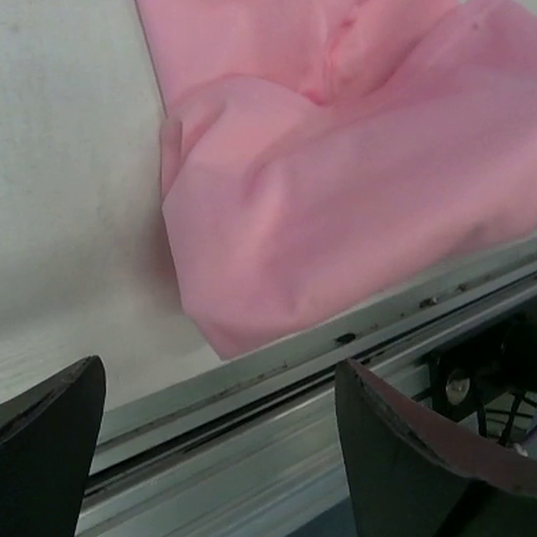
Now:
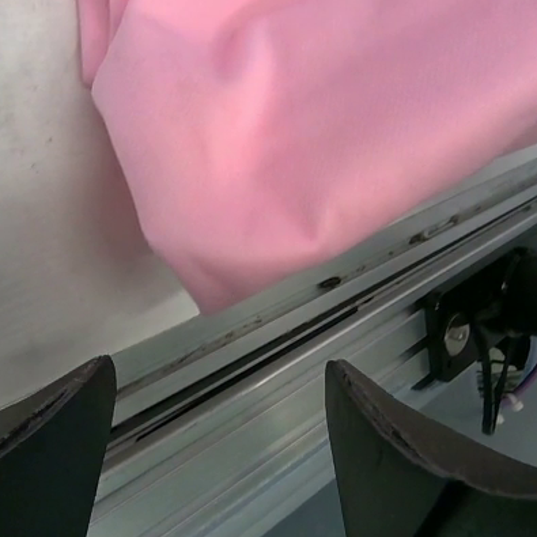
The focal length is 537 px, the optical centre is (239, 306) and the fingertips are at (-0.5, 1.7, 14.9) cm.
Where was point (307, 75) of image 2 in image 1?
[304, 202]
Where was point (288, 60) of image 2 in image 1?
[293, 190]
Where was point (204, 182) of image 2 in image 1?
[226, 272]
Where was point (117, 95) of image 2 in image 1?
[176, 213]
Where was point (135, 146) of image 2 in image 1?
[183, 247]
